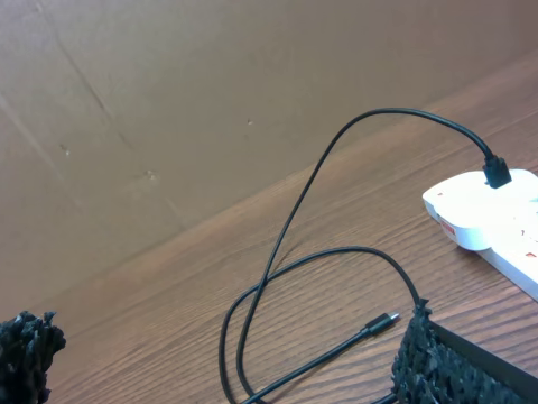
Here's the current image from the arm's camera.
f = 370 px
* **the black plug @ (497, 172) distance from fingertips:** 27.1 centimetres.
